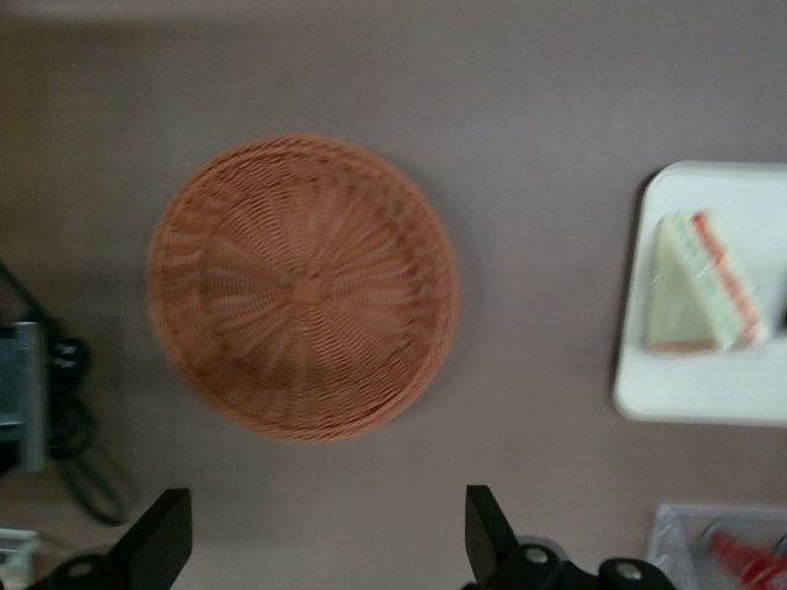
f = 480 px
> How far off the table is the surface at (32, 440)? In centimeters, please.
It's 7.4 cm up.
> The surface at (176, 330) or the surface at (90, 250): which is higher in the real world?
The surface at (176, 330) is higher.
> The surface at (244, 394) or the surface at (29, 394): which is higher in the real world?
It's the surface at (29, 394).
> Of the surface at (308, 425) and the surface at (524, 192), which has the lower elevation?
The surface at (524, 192) is lower.
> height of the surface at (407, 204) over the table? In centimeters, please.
It's 5.2 cm up.
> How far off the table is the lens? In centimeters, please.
It's 49.4 cm up.
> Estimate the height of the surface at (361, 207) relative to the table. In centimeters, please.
Its height is 1.7 cm.
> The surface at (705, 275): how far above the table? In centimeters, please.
It's 3.5 cm up.
